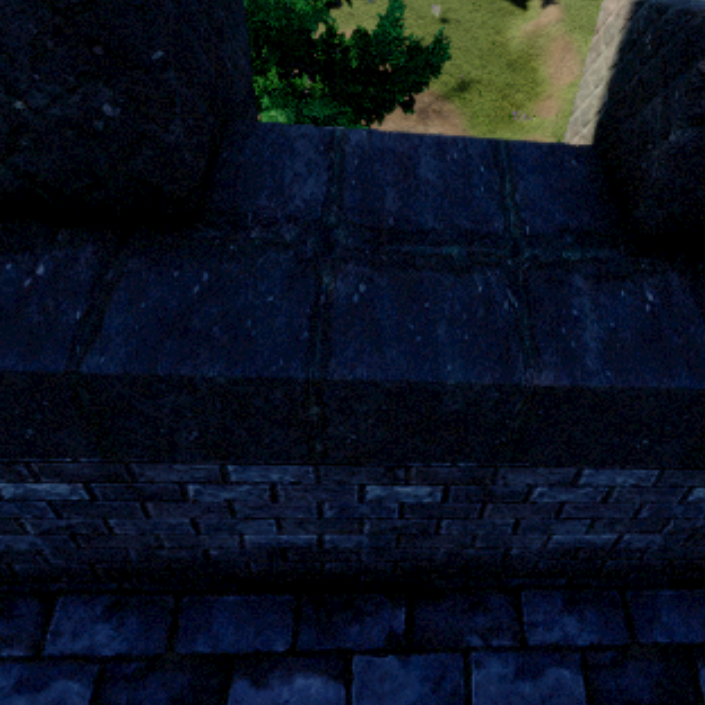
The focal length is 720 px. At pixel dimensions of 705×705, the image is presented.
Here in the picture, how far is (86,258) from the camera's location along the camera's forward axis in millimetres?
2606

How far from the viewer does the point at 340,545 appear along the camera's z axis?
3350mm

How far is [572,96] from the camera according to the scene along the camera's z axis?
2534cm

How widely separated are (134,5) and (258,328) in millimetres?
1015

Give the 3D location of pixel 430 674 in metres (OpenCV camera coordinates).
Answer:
(0.38, 1.41, 3.43)

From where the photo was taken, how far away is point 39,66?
2.20 meters

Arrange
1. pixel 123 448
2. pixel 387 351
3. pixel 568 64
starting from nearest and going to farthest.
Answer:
pixel 387 351 → pixel 123 448 → pixel 568 64

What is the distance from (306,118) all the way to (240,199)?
5.63 meters

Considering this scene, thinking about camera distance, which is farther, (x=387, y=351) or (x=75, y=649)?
(x=75, y=649)

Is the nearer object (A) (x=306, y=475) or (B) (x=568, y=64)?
(A) (x=306, y=475)

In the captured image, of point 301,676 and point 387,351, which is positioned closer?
point 387,351

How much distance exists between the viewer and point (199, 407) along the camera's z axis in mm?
2479

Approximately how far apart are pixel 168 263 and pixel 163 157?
0.36m

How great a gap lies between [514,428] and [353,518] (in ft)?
2.99

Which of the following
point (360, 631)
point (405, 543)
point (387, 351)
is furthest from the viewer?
point (360, 631)

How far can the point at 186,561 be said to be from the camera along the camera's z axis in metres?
3.51

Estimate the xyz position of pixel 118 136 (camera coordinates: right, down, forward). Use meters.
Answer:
(-0.73, -0.70, 2.39)

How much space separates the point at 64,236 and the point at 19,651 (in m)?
1.93

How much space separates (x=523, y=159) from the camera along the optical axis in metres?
2.96

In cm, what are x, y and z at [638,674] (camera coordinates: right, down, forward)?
(134, 147, 340)

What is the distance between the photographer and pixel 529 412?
2432 mm

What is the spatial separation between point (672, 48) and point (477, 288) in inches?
42.2

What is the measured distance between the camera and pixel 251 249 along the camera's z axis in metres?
2.64
